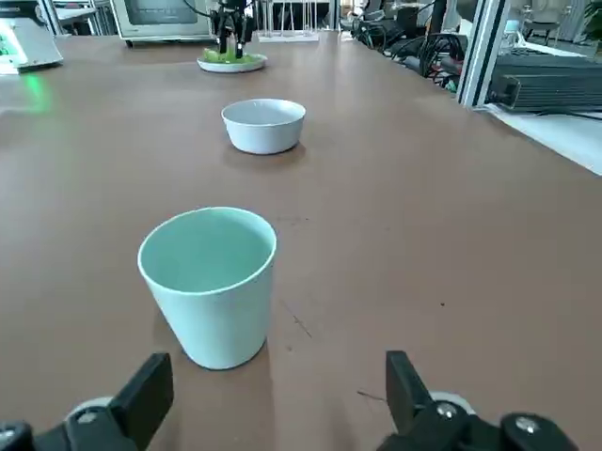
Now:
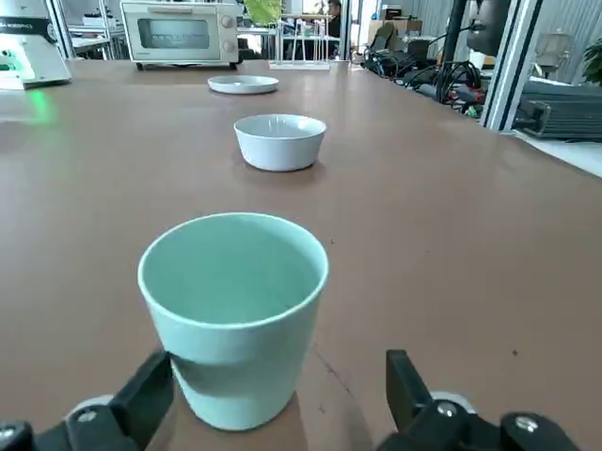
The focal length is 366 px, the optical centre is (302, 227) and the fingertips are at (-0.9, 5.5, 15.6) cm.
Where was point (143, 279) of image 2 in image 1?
[141, 265]
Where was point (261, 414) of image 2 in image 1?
[239, 356]
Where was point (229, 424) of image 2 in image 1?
[215, 364]
